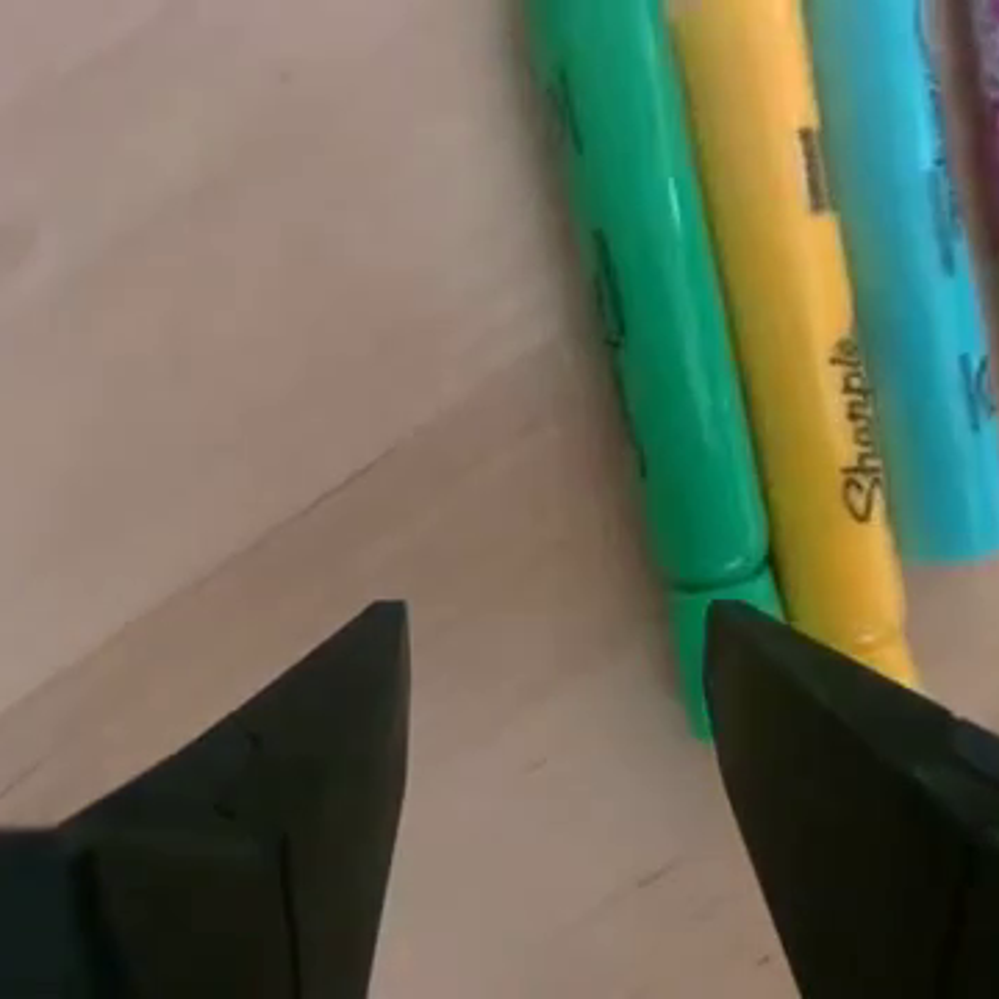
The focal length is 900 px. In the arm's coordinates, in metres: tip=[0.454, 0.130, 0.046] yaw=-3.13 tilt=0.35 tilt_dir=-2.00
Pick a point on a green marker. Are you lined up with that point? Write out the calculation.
Green marker: at (603, 54)
Where the gripper would land: (486, 603)
Error right in the image ≈ 0.013 m
Error up in the image ≈ 0.079 m
Image right, in the arm's axes = (cos(yaw), sin(yaw)) = (cos(-3.13), sin(-3.13)) = (-1.000, -0.012)
Image up, in the arm's axes = (-sin(yaw), cos(yaw)) = (0.012, -1.000)
Move = error right * image right + error up * image up = 0.013 * (-1.000, -0.012) + 0.079 * (0.012, -1.000) = (-0.012, -0.079) m
Goal = tip + move = (0.454, 0.130) + (-0.012, -0.079) = (0.442, 0.051) m
Length of the move = sqrt((-0.012)^2 + (-0.079)^2) = 0.080 m
Lined up (within 0.02 m)? 0.080 >= 0.02, so no
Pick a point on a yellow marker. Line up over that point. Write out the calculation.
Yellow marker: at (775, 217)
Where the gripper would land: (486, 603)
Error right in the image ≈ 0.038 m
Error up in the image ≈ 0.058 m
Image right, in the arm's axes = (cos(yaw), sin(yaw)) = (cos(-3.13), sin(-3.13)) = (-1.000, -0.012)
Image up, in the arm's axes = (-sin(yaw), cos(yaw)) = (0.012, -1.000)
Move = error right * image right + error up * image up = 0.038 * (-1.000, -0.012) + 0.058 * (0.012, -1.000) = (-0.037, -0.058) m
Goal = tip + move = (0.454, 0.130) + (-0.037, -0.058) = (0.417, 0.072) m
Length of the move = sqrt((-0.037)^2 + (-0.058)^2) = 0.069 m
Lined up to begin with (within 0.02 m)? 0.069 >= 0.02, so no
